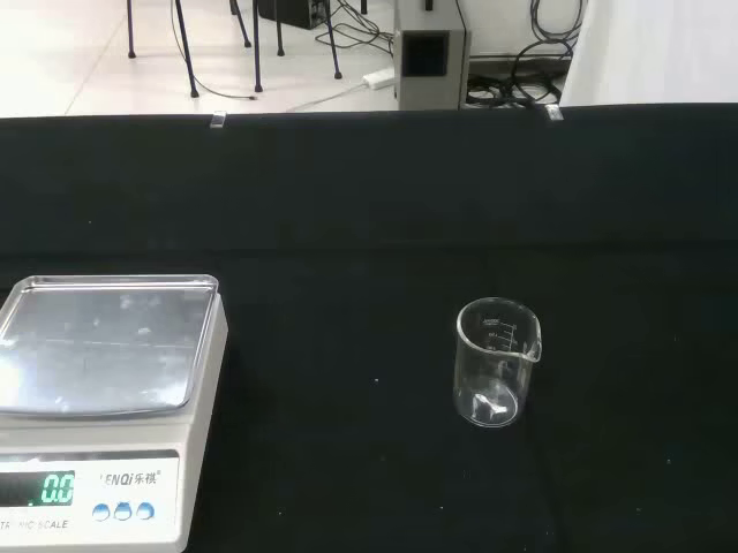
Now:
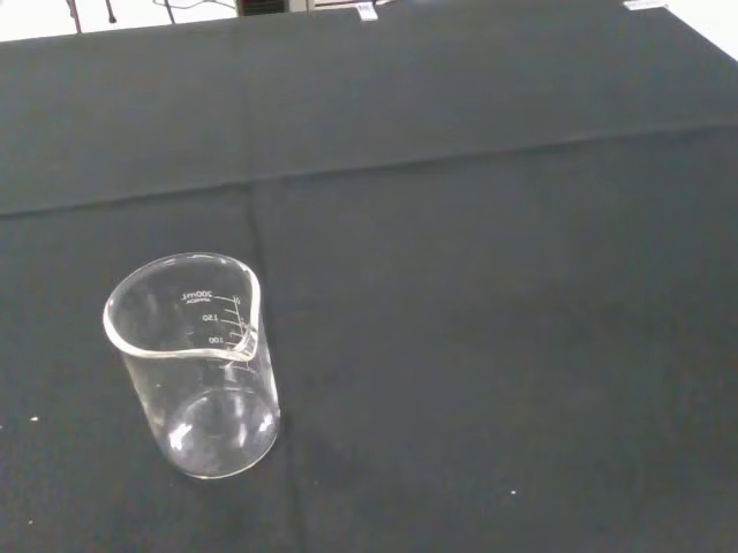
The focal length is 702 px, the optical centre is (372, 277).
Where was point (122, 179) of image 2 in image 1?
[400, 231]
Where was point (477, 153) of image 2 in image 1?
[648, 239]
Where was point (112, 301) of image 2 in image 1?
[460, 320]
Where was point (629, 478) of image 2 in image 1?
out of view
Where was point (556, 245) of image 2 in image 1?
[704, 313]
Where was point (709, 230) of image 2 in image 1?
out of view
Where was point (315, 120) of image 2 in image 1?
[527, 200]
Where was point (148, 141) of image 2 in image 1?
[412, 205]
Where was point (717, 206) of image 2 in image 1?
out of view
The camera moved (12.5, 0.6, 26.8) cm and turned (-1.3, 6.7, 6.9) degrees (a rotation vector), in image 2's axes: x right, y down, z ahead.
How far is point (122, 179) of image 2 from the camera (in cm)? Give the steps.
Match in image 1: (400, 231)
Lens distortion: small
With the camera's turn undone = (400, 231) rotated by (1.3, -6.7, -6.9) degrees = (311, 217)
Shift in x = 311 - 122 = 189 px
Pixels from centre = 311 - 372 = -61 px
Depth = (focal length * move right - pixels from centre * move ahead) / shift = (702 * 12.5 - (-61) * 26.8) / 189 = (8775 - (-1634.8)) / 189 = 10409.8 / 189 = 55.1 cm
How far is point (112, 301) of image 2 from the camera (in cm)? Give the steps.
Match in image 1: (460, 320)
Lens distortion: small
With the camera's turn undone = (460, 320) rotated by (1.3, -6.7, -6.9) degrees = (381, 298)
Shift in x = 381 - 112 = 269 px
Pixels from centre = 381 - 372 = 9 px
Depth = (focal length * move right - pixels from centre * move ahead) / shift = (702 * 12.5 - 9 * 26.8) / 269 = (8775 - 241.2) / 269 = 8533.8 / 269 = 31.7 cm
